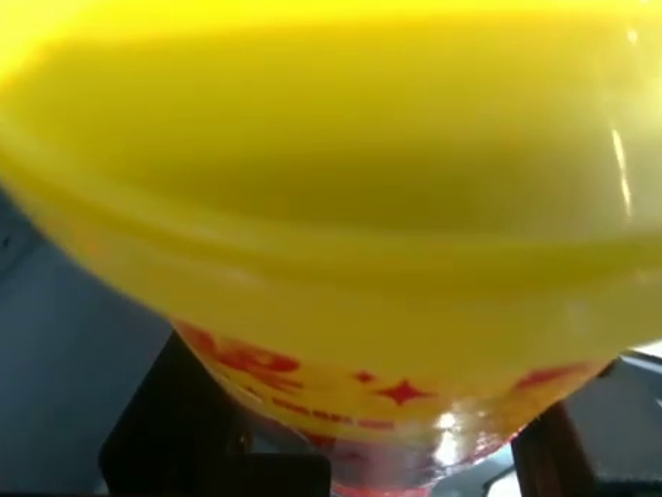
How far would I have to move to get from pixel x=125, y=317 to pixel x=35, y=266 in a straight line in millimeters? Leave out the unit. 81
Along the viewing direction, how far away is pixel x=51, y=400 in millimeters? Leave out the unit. 287
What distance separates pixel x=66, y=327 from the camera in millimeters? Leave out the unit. 312
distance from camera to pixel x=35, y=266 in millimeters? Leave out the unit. 337
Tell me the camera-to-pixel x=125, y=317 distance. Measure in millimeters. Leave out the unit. 319
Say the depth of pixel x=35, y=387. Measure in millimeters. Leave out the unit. 290
